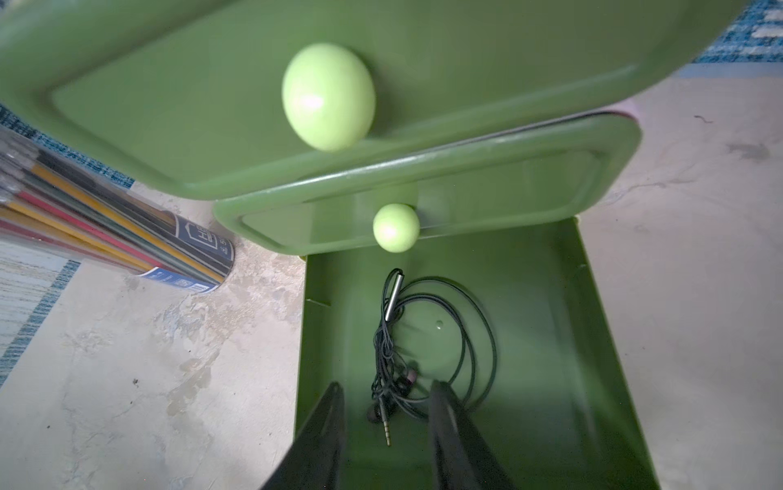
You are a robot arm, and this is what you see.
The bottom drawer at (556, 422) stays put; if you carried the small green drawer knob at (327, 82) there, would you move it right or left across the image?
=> right
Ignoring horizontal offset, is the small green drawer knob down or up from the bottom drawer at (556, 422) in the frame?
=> up
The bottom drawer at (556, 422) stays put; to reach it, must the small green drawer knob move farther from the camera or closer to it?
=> farther
